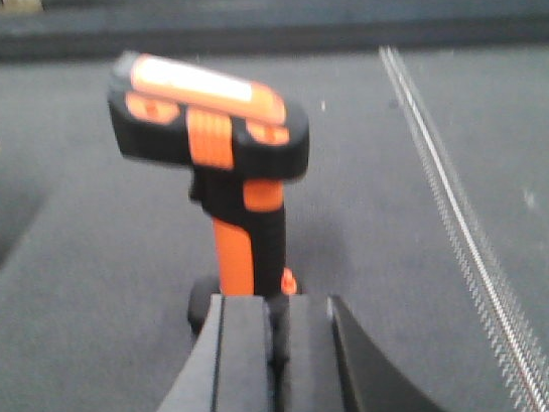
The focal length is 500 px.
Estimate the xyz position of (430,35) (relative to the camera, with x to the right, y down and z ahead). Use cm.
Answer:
(24.6, -26.9, 78.7)

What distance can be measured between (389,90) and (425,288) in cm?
36.7

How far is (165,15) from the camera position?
0.80 m

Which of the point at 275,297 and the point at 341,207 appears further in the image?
the point at 341,207

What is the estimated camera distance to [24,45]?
0.84 meters

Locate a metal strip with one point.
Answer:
(467,245)

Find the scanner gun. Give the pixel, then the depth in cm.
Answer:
(231, 173), 26.2 cm

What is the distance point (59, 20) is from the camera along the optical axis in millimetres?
809

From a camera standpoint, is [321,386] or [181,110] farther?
[181,110]

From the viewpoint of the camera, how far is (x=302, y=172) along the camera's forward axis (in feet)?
0.89

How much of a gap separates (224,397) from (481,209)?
1.326 ft

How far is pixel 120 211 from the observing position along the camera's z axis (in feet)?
1.52

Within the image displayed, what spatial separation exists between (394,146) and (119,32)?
1.716 ft

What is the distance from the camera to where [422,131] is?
1.839 ft

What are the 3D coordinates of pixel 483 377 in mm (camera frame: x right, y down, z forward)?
(125, 103, 303)

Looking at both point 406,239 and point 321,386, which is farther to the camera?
point 406,239

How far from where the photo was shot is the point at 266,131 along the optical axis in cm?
24.8

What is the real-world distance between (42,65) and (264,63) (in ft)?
1.22

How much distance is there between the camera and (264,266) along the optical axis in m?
0.31
